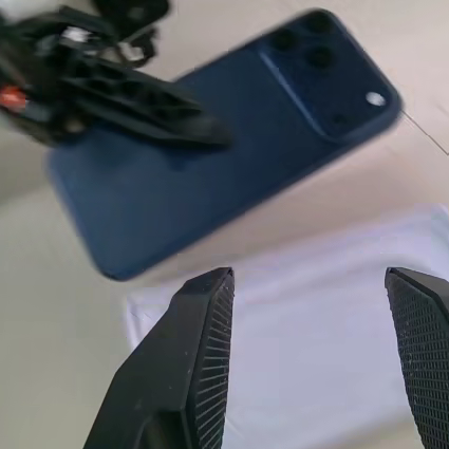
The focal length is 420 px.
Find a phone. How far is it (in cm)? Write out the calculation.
Position in the image: (301, 97)
Edge pixels: (75, 223), (369, 58)
Size in the image = √((369 - 75)² + (223 - 58)²) = 337 px
True size ≈ 14.9 cm
Depth = focal length · true size / size in the image = 420 · 14.9 / 337 = 18.6 cm
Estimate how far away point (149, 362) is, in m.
0.066
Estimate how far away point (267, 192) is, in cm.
17.5
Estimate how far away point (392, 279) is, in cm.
9.9
